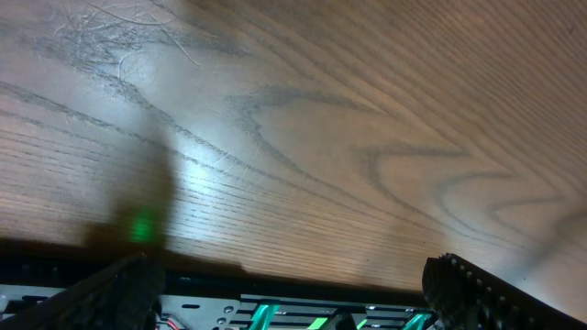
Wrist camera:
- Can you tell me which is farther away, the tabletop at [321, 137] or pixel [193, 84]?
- The tabletop at [321, 137] lies farther out.
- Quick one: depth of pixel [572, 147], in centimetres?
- Approximately 30.3 centimetres.
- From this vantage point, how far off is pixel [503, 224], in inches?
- Close to 14.1 inches.
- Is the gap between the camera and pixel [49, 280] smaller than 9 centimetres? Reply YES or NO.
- NO.
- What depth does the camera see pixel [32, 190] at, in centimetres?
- Its depth is about 19.3 centimetres.
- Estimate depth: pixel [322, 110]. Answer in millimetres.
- About 209 millimetres from the camera.
